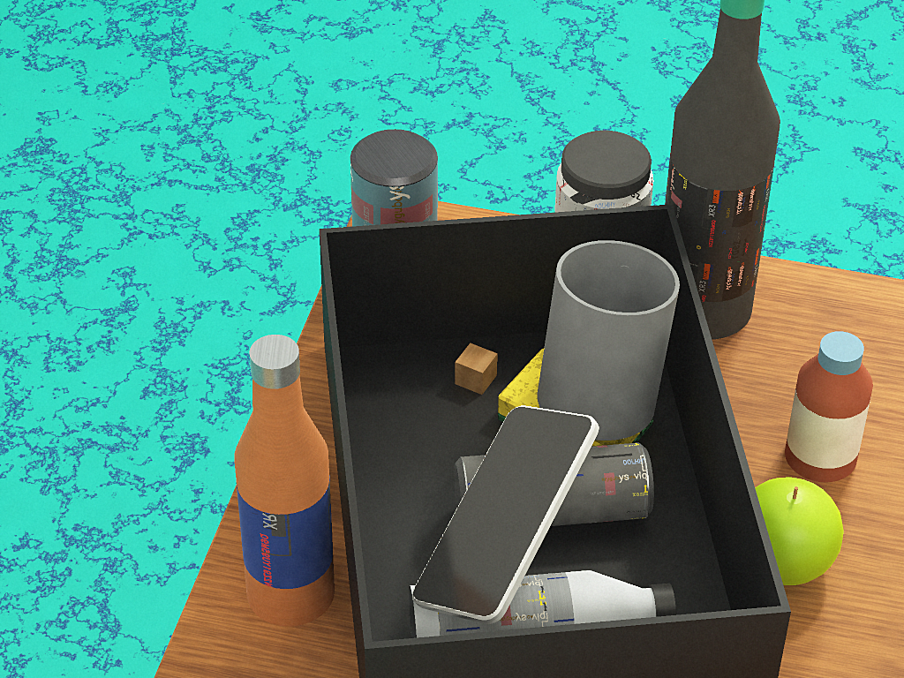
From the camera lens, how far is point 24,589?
2533 mm

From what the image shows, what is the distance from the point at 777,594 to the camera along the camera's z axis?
4.261 ft

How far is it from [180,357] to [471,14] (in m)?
0.870

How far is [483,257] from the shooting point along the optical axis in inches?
61.62

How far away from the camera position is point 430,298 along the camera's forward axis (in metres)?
1.588

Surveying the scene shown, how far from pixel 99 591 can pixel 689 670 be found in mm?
1343

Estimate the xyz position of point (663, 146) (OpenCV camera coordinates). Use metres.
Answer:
(0.313, -0.286, 3.140)

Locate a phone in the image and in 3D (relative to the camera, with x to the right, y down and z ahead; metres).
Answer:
(505, 514), at (0.034, 0.113, 1.363)

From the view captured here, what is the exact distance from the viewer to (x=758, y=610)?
128.8cm

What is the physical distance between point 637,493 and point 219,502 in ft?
4.107

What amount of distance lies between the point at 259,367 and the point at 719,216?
420 mm

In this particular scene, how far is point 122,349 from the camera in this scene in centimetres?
282.5

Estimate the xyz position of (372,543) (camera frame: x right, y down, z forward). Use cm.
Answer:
(-5.5, 14.2, 147.5)

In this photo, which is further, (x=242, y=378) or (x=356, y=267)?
(x=242, y=378)

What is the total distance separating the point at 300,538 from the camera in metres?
1.366

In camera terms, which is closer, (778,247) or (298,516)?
(298,516)

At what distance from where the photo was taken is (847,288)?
167.0cm

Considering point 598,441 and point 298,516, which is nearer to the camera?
point 298,516
